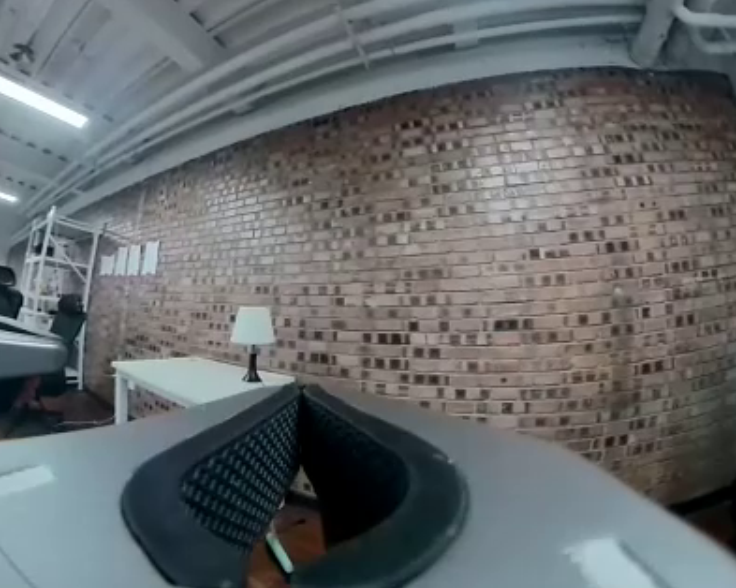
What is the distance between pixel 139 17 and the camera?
83.1 cm

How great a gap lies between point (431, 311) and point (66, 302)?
2.727 metres

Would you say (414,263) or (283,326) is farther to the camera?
(283,326)

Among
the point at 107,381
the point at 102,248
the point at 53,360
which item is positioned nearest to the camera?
the point at 53,360

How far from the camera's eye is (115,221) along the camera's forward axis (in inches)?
90.20

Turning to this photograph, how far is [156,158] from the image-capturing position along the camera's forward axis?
2.164 metres

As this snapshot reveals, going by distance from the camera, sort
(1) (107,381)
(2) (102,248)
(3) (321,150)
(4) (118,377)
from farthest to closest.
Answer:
(2) (102,248) > (1) (107,381) > (3) (321,150) > (4) (118,377)

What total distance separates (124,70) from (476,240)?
296.0 centimetres

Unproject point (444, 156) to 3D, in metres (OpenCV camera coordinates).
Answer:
(0.431, -0.710, 1.415)

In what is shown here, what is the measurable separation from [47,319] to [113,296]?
1044 mm

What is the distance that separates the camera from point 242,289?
1672mm

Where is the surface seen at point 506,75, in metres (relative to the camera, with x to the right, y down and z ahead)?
(0.876, -1.210, 1.348)

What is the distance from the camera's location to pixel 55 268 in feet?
6.556

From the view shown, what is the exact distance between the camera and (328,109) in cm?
163.5

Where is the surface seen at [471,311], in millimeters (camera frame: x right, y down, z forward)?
(473, 86, 1330)

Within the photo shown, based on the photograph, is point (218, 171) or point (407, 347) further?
point (218, 171)

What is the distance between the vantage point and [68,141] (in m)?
1.978

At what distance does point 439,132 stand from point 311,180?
794 mm

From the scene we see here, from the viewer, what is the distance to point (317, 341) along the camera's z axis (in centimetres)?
150.9

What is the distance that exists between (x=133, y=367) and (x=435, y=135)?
81.06 inches

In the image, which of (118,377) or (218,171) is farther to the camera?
(218,171)

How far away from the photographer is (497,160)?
1.342 metres

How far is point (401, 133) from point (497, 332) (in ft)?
3.789
